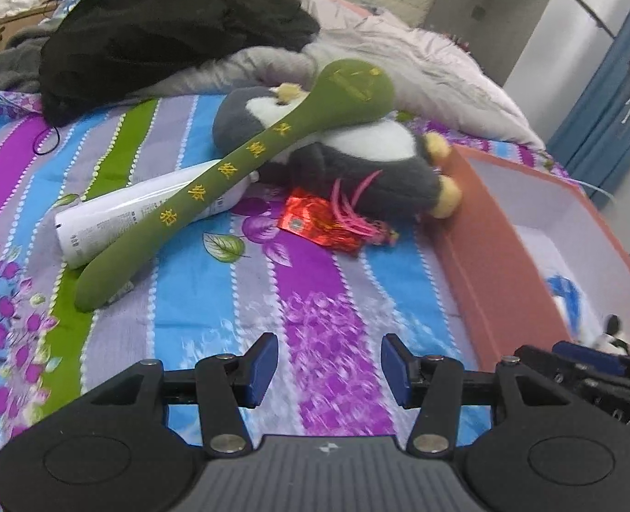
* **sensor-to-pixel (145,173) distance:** 0.380 metres
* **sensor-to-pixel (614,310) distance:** 0.394 metres
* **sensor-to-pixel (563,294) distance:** 0.340 metres
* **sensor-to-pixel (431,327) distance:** 0.350 metres
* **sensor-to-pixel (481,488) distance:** 0.043 metres
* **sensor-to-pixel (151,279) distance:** 0.304 metres
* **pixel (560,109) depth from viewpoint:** 1.778 metres
